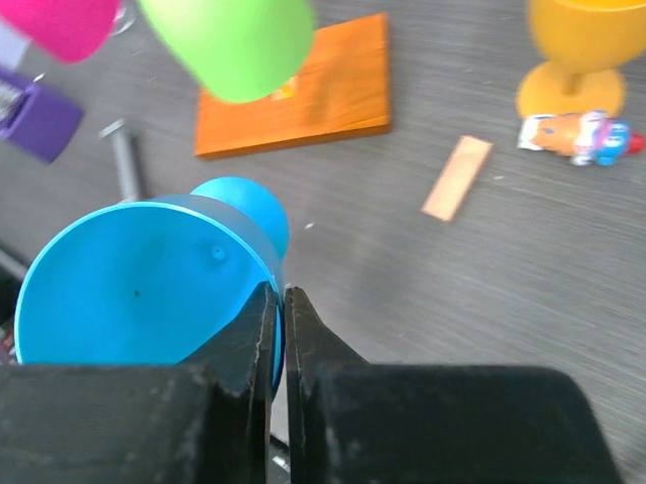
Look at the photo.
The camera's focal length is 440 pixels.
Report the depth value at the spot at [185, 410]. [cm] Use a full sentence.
The photo places the spot at [185, 410] at a depth of 3.4 cm.

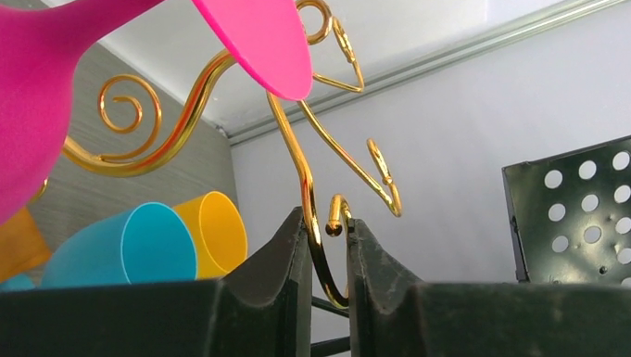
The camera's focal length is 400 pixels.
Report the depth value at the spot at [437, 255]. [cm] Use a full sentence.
The photo places the spot at [437, 255] at a depth of 71.3 cm.

